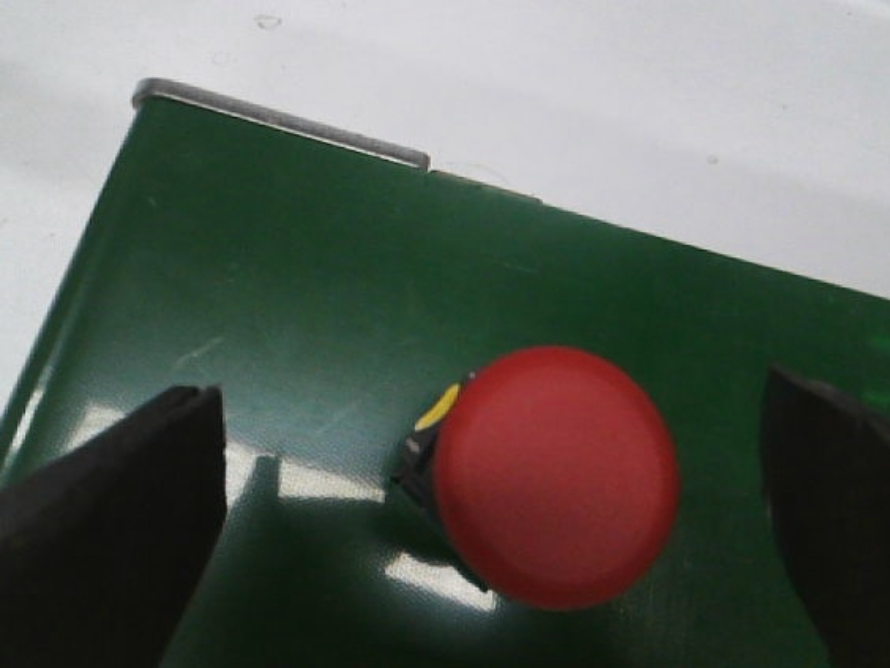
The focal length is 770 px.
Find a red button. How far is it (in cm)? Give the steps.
Location: (557, 471)
Edges: (465, 388), (646, 569)
Span in pixels = √((646 − 465)² + (569 − 388)²) = 256 px
Actual span ≈ 3.8 cm
Depth = focal length × actual span / span in pixels = 770 × 3.8 / 256 = 11.4 cm
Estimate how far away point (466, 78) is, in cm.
30.2
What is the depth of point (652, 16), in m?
0.328
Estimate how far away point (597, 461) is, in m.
0.118
